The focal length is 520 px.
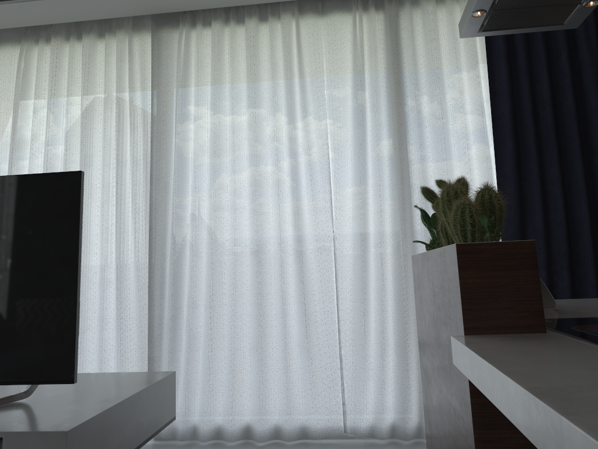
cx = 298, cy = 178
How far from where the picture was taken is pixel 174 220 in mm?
3040

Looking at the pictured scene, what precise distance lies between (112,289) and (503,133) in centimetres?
247

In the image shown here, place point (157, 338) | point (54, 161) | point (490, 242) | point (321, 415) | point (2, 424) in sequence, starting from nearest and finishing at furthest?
1. point (490, 242)
2. point (2, 424)
3. point (321, 415)
4. point (157, 338)
5. point (54, 161)

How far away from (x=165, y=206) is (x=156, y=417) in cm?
137

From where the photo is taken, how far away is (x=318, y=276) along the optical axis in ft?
9.69

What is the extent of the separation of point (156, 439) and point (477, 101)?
267 centimetres

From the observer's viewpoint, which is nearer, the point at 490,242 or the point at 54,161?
the point at 490,242

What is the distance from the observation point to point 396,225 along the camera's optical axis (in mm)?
2943

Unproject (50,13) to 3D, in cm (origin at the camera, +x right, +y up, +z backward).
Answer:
(-154, 102, -320)

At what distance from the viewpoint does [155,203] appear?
10.2ft

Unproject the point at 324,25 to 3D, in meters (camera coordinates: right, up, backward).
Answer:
(0.16, 0.96, -3.23)

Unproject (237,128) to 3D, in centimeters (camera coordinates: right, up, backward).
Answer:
(-37, 31, -316)

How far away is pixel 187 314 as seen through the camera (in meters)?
3.00

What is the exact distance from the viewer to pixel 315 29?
10.5ft

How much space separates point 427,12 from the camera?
3.11 m

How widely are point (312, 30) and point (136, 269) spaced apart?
5.95ft

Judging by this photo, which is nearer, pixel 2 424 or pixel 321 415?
pixel 2 424

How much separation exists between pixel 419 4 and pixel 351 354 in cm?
212

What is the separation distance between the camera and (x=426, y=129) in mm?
3063

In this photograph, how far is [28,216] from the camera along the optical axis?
5.86 feet

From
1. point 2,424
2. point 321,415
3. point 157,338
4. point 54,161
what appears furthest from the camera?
point 54,161

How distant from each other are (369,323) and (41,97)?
254 centimetres

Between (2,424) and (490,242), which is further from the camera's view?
(2,424)
